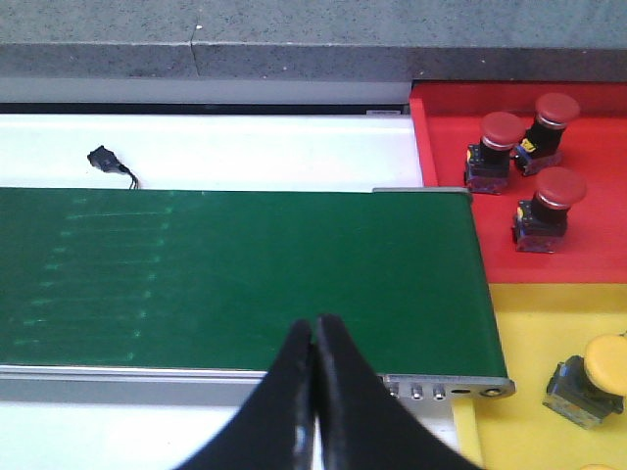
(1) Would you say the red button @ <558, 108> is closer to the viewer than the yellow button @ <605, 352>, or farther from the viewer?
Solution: Farther.
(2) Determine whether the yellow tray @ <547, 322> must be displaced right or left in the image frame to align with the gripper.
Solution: Left.
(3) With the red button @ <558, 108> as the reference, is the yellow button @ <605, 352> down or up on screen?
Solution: Down.
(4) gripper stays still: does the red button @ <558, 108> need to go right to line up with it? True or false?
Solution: False.
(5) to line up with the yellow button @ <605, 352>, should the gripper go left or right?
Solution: Right.
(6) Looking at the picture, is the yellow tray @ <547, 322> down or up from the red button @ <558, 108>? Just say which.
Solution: Down.
